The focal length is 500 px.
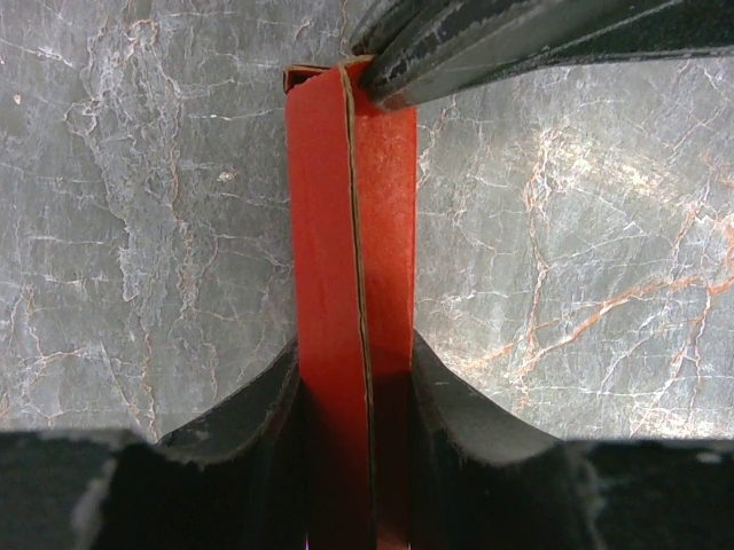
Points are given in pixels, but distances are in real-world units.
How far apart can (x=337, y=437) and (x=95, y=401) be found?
13.6 cm

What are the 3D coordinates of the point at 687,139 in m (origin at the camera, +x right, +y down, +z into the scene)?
(0.111, -0.047, 0.171)

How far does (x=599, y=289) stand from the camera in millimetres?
183

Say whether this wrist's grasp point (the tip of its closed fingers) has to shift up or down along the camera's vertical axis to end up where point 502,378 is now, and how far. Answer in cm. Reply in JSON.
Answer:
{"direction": "down", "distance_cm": 2.1}

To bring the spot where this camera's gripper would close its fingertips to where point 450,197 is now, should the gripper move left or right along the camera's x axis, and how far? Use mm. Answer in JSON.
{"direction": "right", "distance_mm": 32}

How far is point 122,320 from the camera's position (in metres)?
0.185

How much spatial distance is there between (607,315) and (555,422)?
4.7 cm

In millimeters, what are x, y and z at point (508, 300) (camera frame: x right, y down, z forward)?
(52, 10, 184)

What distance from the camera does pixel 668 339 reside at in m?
0.188

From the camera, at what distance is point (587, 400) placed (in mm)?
194

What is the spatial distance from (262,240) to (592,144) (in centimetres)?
12.0

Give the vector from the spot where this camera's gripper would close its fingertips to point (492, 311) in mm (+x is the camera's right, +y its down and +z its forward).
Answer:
(49, -6, 36)

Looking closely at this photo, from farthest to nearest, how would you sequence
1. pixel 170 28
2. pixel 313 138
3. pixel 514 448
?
1. pixel 170 28
2. pixel 313 138
3. pixel 514 448

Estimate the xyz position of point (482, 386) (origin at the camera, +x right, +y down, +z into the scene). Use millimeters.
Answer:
(45, 43, 192)

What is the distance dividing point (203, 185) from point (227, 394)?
80 millimetres

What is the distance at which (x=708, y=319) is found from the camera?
0.611 feet

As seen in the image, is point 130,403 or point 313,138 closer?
point 313,138

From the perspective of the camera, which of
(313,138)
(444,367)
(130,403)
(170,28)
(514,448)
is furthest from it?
(130,403)

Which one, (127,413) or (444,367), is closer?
(444,367)

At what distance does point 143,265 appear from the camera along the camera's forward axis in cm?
18.0

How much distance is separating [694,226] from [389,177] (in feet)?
0.461

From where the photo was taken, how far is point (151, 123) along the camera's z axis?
0.554ft

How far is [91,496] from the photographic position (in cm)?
3.1

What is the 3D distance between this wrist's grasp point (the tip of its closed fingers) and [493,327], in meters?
0.062

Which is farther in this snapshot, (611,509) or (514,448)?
(514,448)

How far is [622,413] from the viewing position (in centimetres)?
19.5

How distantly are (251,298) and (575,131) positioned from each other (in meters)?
0.129
